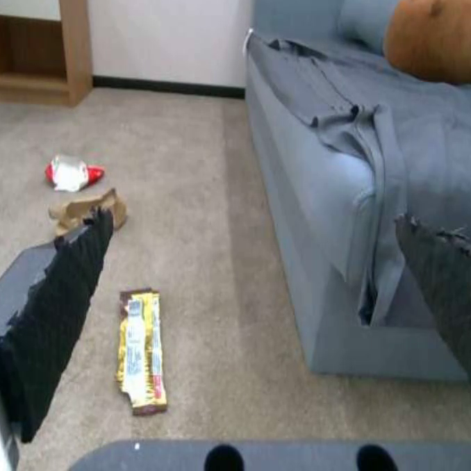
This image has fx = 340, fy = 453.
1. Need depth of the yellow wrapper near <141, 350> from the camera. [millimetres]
584 millimetres
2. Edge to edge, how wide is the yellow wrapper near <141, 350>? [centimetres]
7.2 centimetres
